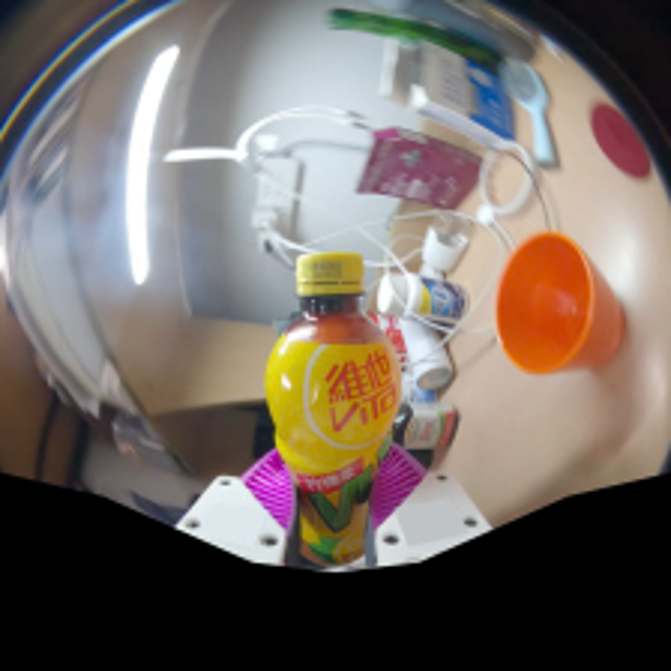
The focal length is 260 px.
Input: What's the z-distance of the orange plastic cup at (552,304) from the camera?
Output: around 13.0 centimetres
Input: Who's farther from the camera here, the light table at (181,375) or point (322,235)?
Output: point (322,235)
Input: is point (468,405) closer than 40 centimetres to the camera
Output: yes
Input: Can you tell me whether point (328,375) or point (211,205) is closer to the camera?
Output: point (328,375)
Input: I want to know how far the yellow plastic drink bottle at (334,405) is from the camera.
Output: around 8.0 centimetres
